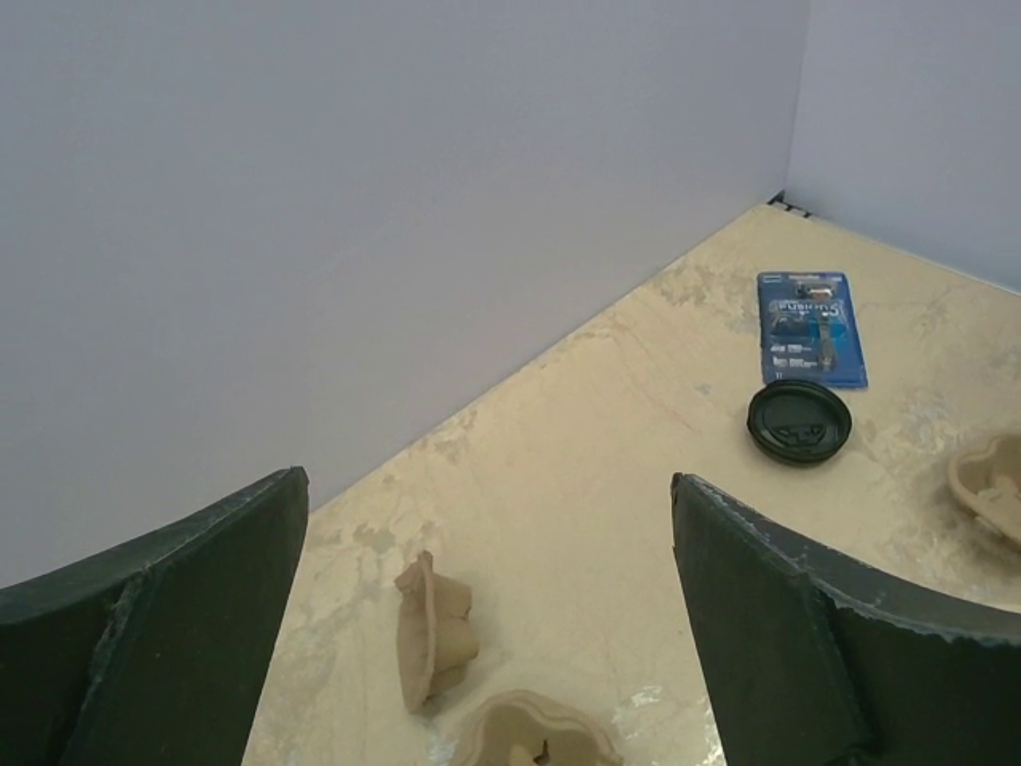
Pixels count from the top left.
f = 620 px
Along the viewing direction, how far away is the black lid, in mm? About 600 millimetres
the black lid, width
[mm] About 95 millimetres
